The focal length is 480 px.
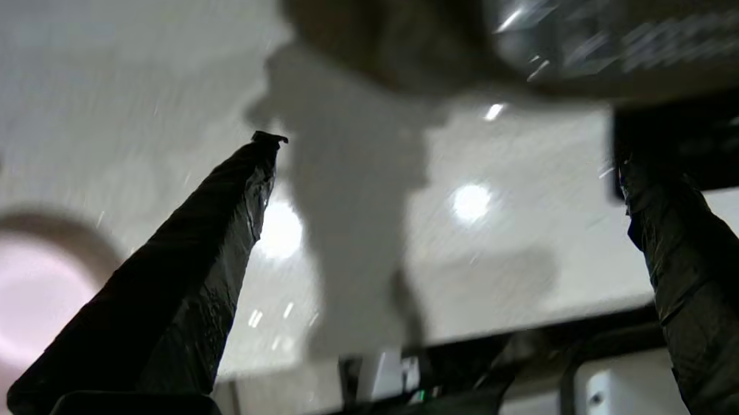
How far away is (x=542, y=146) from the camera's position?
0.374 m

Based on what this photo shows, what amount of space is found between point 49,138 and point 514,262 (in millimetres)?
343

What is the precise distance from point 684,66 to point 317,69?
0.220 m

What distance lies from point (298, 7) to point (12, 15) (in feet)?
0.557

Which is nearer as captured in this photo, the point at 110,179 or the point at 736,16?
the point at 736,16

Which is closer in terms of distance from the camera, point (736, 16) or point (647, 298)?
point (736, 16)

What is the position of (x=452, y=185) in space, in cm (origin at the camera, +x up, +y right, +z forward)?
(1.7, 6.4, 37.0)

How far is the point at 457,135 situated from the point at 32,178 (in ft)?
0.939

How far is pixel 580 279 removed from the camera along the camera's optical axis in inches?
15.99

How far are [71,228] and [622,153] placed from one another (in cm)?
41.1

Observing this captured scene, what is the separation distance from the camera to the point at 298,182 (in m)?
0.349

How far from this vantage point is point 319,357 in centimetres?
38.5

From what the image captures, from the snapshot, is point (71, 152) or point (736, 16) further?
point (71, 152)

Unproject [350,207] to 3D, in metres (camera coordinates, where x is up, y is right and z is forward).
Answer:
(0.000, -0.014, 0.359)

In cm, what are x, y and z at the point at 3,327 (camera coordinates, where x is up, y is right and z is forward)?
(-7.7, -23.7, 32.9)

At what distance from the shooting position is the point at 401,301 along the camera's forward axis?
0.384 meters

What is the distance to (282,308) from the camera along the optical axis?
0.368 metres

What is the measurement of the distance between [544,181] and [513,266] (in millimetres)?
75

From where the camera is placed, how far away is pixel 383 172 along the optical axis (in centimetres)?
35.8

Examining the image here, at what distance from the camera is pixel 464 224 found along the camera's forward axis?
1.244 feet

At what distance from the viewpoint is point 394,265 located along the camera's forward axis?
0.376m
